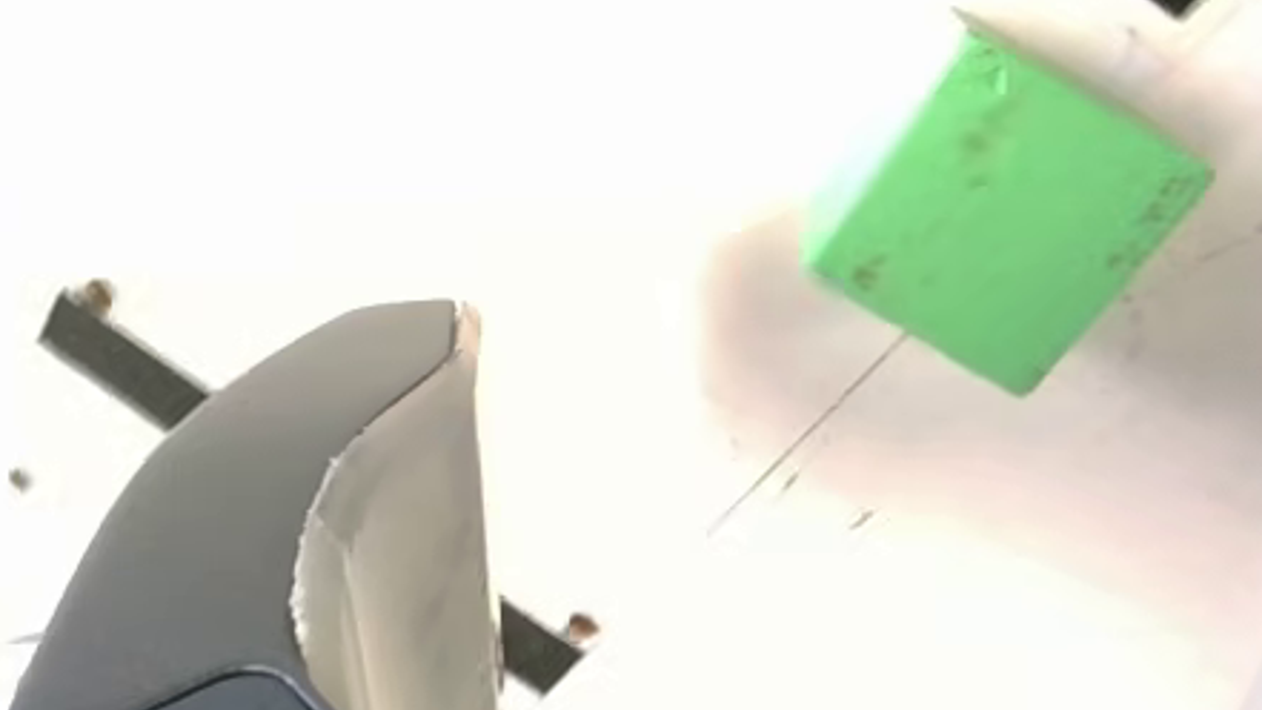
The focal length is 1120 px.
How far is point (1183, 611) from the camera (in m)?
0.217
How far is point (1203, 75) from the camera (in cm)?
17.8
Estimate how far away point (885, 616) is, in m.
0.236
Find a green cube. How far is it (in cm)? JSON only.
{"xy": [1008, 213], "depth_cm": 15.8}
